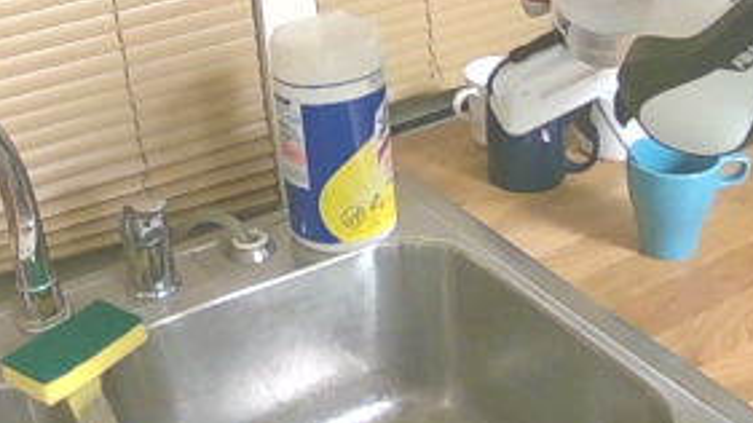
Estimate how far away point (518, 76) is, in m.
0.803
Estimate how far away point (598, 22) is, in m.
0.743
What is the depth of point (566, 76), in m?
0.814
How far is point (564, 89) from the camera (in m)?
0.829
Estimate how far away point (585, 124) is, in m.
0.909
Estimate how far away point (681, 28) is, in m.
0.633
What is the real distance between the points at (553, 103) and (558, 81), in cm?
2.5
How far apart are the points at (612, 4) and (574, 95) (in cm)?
13.7
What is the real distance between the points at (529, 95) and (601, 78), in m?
0.069
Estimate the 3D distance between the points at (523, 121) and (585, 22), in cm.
12.2
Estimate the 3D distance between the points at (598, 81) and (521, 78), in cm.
7.9
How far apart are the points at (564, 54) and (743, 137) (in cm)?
19.2
